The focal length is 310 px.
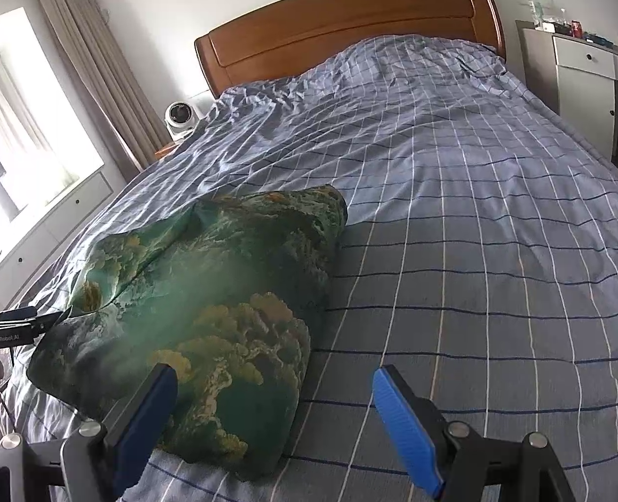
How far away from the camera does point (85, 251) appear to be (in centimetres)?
64.2

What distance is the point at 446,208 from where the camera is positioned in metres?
0.391

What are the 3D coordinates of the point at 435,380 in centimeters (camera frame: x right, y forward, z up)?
(10.1, 20.8, -9.7)

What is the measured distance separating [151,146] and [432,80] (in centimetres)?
208.4

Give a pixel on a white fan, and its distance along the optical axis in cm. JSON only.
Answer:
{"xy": [180, 117], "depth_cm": 193.1}

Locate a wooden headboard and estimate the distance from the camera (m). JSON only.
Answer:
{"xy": [349, 25], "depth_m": 1.303}

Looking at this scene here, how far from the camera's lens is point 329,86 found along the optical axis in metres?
1.243

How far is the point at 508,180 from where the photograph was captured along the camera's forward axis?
0.396 meters

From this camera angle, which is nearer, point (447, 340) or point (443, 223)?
point (447, 340)

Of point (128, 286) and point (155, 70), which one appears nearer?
point (128, 286)

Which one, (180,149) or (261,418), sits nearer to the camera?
(261,418)

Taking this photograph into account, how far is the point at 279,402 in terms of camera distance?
19.2 cm

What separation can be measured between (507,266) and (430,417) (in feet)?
0.821

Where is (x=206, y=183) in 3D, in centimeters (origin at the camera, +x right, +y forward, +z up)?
(-25.5, 72.6, 17.5)

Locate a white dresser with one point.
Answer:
(592, 75)

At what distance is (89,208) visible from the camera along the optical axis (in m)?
1.774

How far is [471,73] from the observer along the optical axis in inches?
36.64

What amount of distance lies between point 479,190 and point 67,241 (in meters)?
2.247

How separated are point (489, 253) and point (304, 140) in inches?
23.25

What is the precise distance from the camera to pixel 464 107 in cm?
70.7
